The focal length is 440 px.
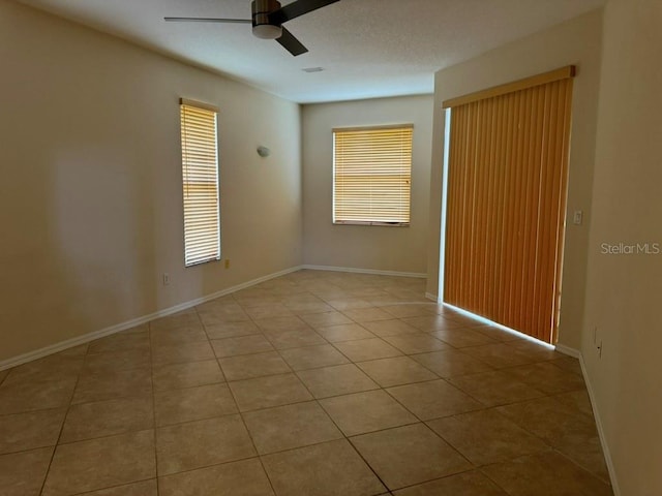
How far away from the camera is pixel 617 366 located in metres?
2.05

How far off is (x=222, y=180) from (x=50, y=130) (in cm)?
213

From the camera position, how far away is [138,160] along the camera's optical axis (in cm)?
419

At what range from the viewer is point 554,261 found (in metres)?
3.61

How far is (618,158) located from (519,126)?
1580mm

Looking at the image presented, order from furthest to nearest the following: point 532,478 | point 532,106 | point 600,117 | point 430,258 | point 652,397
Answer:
point 430,258 > point 532,106 > point 600,117 > point 532,478 > point 652,397

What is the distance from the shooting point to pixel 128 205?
13.5 ft

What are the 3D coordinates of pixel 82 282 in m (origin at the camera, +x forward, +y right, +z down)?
(3.73, -2.13, 0.30)

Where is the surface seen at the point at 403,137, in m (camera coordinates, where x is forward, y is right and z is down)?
(6.53, 1.09, -1.65)

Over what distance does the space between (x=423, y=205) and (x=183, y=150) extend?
350 centimetres

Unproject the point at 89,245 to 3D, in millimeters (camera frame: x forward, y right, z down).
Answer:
(3762, -2084, -22)

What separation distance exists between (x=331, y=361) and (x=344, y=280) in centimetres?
314

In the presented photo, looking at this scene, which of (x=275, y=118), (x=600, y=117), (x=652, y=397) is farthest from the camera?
(x=275, y=118)

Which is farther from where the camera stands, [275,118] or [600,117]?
[275,118]

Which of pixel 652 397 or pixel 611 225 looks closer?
pixel 652 397

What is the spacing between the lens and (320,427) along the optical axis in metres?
2.44

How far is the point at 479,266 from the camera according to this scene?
14.7ft

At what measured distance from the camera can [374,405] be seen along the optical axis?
2684 millimetres

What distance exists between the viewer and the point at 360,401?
2736 millimetres

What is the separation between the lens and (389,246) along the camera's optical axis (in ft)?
22.3

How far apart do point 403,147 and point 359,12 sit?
3356 millimetres

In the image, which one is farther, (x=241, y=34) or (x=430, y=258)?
(x=430, y=258)

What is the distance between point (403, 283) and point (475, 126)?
2575mm
